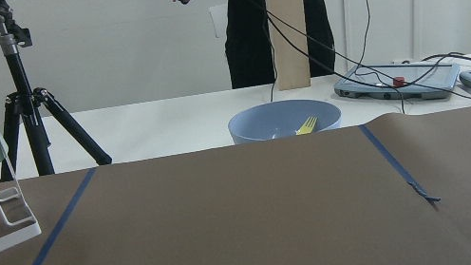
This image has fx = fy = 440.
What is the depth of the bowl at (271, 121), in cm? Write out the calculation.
Physical size ~ 19.5 cm
Edges: (228, 127), (339, 111)
Size in the image = sqrt((339 - 228)**2 + (127 - 111)**2) = 112 px
Depth = focal length * physical size / size in the image = 440 * 19.5 / 112 = 76.6 cm
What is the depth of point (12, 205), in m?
0.543
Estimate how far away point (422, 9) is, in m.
2.608
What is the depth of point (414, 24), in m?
2.627
